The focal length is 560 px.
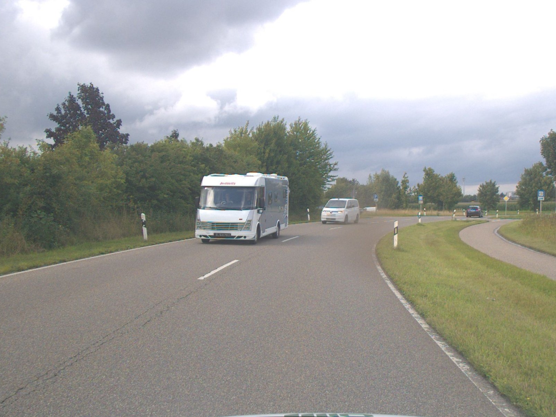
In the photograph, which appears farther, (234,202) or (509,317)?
(234,202)

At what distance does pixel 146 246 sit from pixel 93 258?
13.7 ft

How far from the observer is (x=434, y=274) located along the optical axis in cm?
1268

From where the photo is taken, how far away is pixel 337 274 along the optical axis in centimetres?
1260

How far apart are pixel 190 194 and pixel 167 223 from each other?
4573mm

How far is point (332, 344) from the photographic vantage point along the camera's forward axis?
6.13 metres

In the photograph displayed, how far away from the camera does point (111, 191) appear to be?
25.2 m

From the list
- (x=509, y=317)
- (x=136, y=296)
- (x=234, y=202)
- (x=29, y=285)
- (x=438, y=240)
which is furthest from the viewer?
(x=438, y=240)

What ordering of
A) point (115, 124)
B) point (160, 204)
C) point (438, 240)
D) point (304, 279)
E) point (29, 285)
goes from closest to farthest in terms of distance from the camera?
point (29, 285) < point (304, 279) < point (438, 240) < point (160, 204) < point (115, 124)

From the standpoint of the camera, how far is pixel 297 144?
5441cm

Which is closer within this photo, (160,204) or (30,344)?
(30,344)

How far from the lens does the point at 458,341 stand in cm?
634

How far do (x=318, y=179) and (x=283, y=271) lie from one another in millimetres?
43193

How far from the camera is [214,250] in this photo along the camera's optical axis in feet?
58.4

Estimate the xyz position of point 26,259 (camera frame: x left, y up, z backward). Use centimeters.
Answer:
(644, -125, -1466)

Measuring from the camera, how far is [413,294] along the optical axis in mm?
9497

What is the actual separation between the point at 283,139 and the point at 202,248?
34.6 meters

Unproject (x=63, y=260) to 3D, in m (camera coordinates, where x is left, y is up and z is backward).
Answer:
(5.20, -1.19, -13.80)

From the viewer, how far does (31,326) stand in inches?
271

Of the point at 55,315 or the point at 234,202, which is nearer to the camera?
the point at 55,315

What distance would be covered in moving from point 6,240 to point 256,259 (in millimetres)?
6869

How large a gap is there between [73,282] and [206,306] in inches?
135

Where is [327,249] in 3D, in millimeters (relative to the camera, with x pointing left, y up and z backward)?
(-1715, -1341, -19378)
